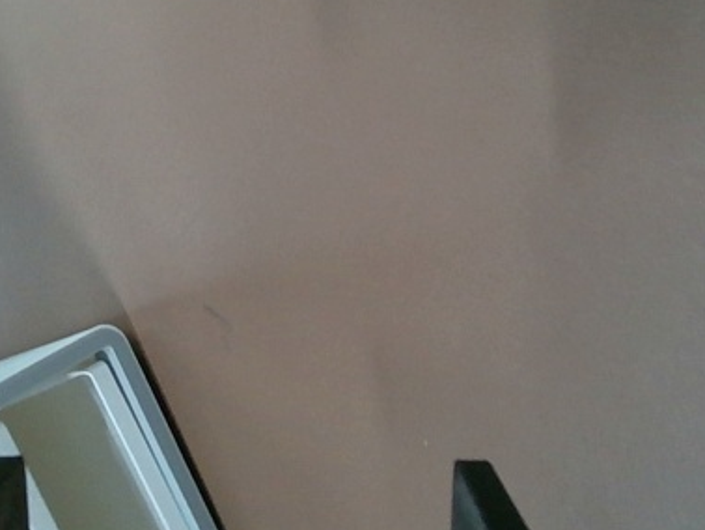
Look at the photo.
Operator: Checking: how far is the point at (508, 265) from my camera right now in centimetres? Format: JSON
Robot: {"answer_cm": 25.4}
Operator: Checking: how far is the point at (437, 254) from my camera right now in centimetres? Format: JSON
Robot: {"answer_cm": 26.9}
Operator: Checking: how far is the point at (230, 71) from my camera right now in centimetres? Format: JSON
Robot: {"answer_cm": 29.4}
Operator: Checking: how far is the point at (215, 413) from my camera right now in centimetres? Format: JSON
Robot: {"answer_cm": 39.3}
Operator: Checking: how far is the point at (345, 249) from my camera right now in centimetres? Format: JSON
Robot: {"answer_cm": 29.4}
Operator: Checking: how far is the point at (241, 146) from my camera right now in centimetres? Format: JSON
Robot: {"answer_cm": 30.6}
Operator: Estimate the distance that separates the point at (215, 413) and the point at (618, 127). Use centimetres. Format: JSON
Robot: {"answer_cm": 26.2}
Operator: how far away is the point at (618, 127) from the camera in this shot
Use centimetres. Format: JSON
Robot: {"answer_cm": 21.6}
